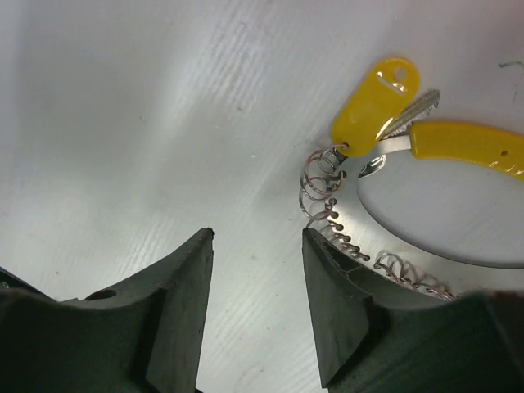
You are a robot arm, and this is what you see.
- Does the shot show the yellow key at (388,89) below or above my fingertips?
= above
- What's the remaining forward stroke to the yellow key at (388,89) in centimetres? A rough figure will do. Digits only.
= 5
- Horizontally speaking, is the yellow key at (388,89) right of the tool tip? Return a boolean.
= true
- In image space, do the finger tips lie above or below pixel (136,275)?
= above
